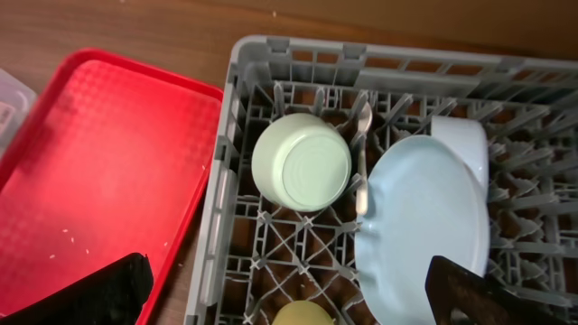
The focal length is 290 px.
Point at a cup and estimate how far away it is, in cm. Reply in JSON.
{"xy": [302, 156], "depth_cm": 31.3}
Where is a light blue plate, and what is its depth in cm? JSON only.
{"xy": [424, 221], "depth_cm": 29.0}
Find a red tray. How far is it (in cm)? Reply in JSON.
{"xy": [105, 163], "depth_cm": 43.2}
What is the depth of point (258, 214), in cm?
38.6
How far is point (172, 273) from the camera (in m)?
0.392
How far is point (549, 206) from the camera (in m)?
0.351
